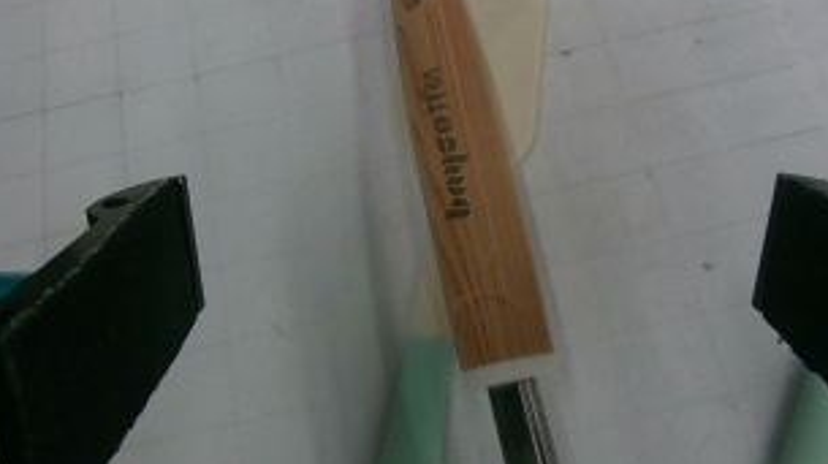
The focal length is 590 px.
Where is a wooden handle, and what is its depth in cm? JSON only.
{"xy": [481, 245], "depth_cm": 12.7}
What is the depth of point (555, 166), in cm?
16.0
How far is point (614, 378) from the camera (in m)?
0.143
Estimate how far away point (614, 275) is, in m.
0.151
